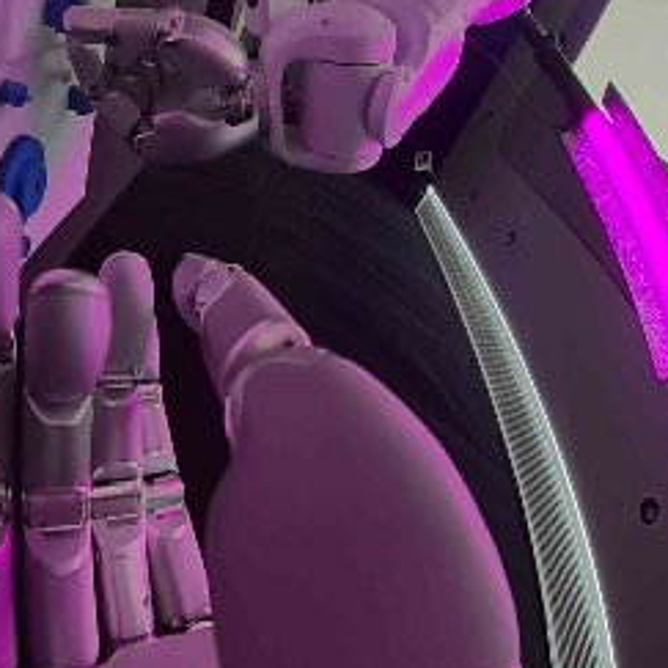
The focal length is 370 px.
Query: Camera distance of the point at column 482, row 114 in m? A rough figure will do. Use a full sentence.
Result: As far as I can tell, the point at column 482, row 114 is 2.6 m from the camera.
Query: Need depth of the point at column 498, row 487 from the camera. Give it in m. A rough figure will do. Use a full sentence.
Result: The image puts the point at column 498, row 487 at a depth of 1.4 m.
Query: Does the camera see the point at column 4, row 81 at a greater distance than the point at column 369, row 273?
Result: No
Query: From where the camera is, is the point at column 355, row 191 the more distant one compared to the point at column 446, row 133?
Result: No
Query: Does the gap between the lens and the point at column 67, row 243 exceed 0.52 m?
Result: No
